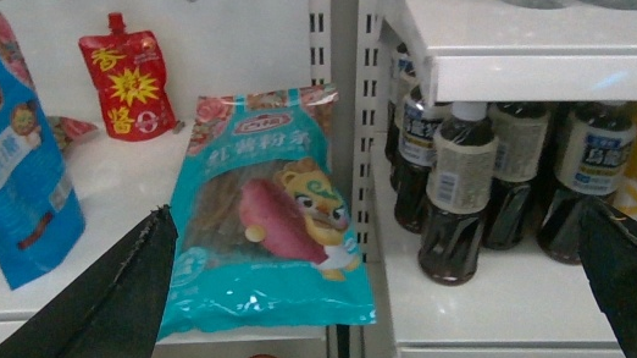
**Question:** Along the gripper's pointing direction, how far is the fingertip plane from the teal snack bag at (264, 211)? A rough figure will do.
**Answer:** I'd say 29 centimetres.

**Question:** In the left-right direction, how far is the teal snack bag at (264, 211) from the fingers? A rough figure will do.
**Answer:** 7 centimetres to the left to line up with the teal snack bag at (264, 211).

